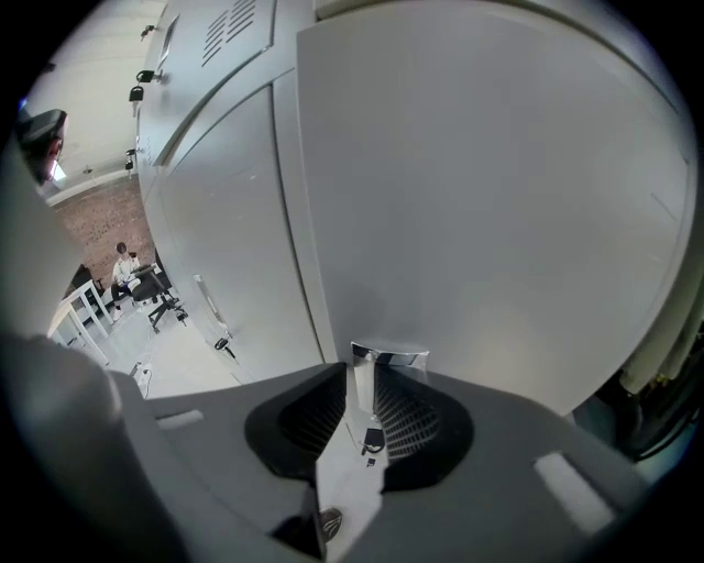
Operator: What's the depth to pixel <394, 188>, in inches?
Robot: about 2.8 inches
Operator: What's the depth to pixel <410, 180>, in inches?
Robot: about 2.6 inches
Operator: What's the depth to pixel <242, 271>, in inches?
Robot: about 5.7 inches
